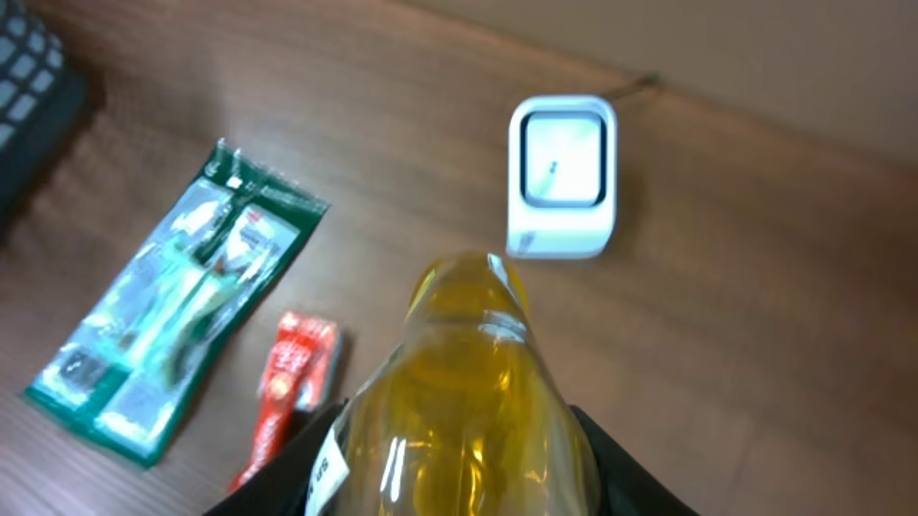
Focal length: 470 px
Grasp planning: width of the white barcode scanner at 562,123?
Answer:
8.9 centimetres
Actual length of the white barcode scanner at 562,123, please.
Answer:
14.5 centimetres
